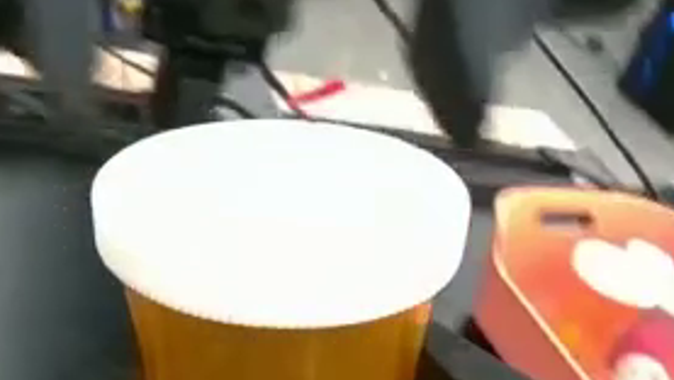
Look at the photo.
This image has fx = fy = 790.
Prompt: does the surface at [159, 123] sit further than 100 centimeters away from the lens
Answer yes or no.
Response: no

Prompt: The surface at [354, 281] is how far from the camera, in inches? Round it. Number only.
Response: 3

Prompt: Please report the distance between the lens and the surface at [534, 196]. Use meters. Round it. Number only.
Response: 0.50

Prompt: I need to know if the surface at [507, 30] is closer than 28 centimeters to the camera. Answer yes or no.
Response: yes

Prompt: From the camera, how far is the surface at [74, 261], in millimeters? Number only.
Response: 432

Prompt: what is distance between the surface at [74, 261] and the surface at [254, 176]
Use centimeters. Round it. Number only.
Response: 36

